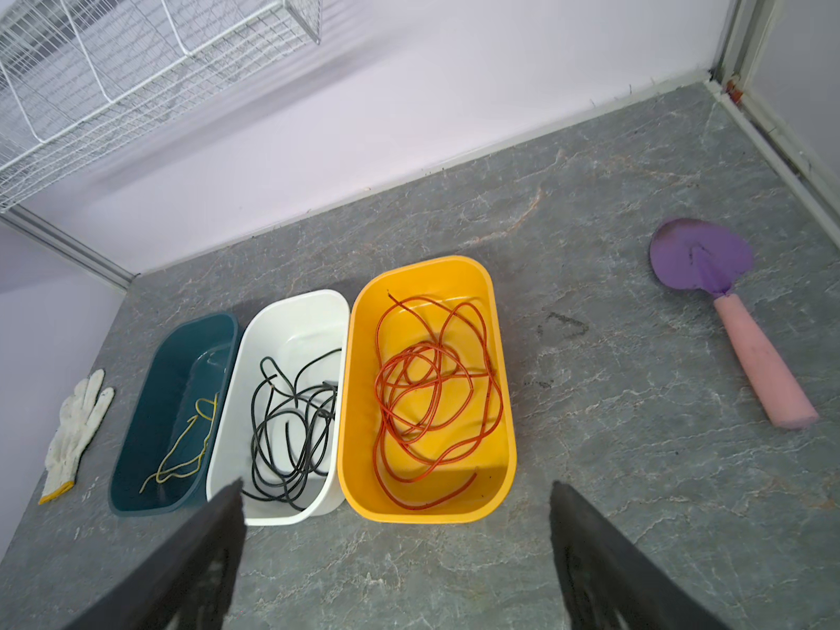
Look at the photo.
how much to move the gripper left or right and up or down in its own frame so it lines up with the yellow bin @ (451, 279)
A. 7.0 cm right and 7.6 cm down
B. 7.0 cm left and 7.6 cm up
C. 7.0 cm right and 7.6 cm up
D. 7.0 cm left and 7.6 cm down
A. 7.0 cm right and 7.6 cm down
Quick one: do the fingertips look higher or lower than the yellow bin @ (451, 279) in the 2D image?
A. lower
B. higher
A. lower
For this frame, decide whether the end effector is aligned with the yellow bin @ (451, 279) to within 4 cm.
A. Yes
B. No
B. No
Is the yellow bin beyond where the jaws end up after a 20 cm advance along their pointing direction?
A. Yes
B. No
A. Yes
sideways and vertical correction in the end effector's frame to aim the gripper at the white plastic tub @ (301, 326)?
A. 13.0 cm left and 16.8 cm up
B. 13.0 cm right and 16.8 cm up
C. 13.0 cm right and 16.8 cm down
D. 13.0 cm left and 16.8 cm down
D. 13.0 cm left and 16.8 cm down
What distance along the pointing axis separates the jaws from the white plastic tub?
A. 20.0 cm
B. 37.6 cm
B. 37.6 cm
